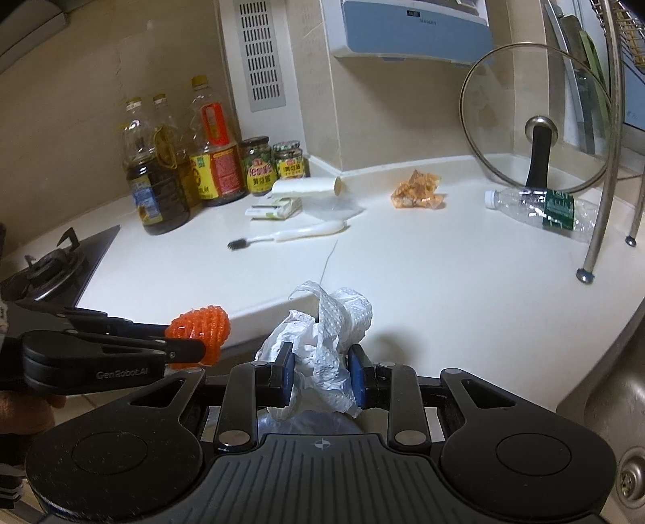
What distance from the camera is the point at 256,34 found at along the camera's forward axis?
1.661 feet

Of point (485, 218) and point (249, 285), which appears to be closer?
point (249, 285)

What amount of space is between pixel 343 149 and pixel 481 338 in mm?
375

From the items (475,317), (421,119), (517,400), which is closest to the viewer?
(517,400)

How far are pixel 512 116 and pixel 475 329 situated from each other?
24.74 inches

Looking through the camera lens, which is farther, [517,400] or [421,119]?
[421,119]

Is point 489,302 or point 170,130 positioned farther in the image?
point 170,130

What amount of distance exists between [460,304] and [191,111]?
603mm

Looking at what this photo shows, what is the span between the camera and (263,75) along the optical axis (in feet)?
1.855

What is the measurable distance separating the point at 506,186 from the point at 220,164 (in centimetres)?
62.2

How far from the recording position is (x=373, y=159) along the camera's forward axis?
0.505 metres

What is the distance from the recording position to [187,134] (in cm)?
55.2

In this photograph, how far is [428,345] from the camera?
0.788ft

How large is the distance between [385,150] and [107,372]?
523 millimetres

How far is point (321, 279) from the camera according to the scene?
34.2 centimetres

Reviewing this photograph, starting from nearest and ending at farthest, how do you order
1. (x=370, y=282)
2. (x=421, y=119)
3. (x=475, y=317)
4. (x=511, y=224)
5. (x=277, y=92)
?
(x=475, y=317), (x=370, y=282), (x=511, y=224), (x=421, y=119), (x=277, y=92)

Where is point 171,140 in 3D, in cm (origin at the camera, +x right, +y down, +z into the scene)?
(-28.5, -25.3, 51.0)

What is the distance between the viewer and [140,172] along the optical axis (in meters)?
0.476

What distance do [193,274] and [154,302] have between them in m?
0.070

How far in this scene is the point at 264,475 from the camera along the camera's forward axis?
4.4 cm

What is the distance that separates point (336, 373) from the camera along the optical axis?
0.373 ft

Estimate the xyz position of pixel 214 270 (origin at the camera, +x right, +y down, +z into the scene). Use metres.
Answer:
(-0.136, 0.003, 0.393)

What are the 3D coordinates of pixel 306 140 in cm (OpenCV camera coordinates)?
(-2.1, -30.1, 66.3)
